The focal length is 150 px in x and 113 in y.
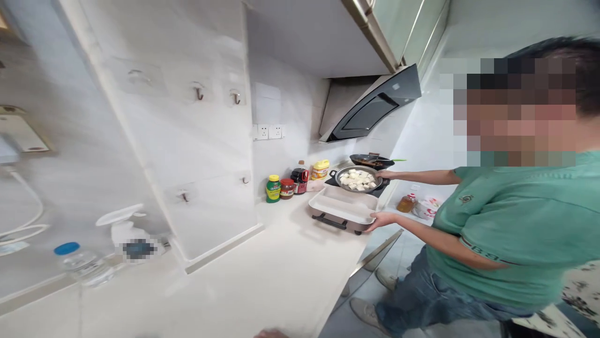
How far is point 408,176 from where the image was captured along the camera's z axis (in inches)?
33.17

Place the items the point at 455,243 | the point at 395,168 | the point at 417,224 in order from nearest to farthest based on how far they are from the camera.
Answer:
the point at 455,243, the point at 417,224, the point at 395,168

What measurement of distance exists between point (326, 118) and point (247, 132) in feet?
2.39

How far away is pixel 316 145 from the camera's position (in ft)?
3.81

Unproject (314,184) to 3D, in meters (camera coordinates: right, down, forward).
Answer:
(0.074, 0.154, 1.181)

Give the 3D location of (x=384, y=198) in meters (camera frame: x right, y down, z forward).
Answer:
(0.550, 0.269, 1.061)

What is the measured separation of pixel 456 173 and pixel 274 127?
0.89 metres

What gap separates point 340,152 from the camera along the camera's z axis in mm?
1587

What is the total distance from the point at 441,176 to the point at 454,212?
0.40 metres

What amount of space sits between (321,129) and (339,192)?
571 mm

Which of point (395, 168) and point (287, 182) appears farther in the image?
point (395, 168)

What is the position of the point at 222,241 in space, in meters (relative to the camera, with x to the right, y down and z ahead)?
(-0.300, 0.348, 0.554)

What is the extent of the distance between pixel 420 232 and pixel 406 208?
2.10 metres

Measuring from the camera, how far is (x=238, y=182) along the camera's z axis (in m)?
0.48

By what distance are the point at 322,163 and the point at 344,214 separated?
0.56 m

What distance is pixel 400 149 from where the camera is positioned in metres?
1.52

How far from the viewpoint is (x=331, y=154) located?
1424 mm

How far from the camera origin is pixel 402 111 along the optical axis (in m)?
1.42

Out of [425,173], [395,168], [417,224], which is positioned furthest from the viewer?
[395,168]

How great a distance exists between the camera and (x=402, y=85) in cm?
81.1

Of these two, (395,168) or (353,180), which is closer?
(353,180)

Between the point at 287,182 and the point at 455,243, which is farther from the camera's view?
the point at 287,182

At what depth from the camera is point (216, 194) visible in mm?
442
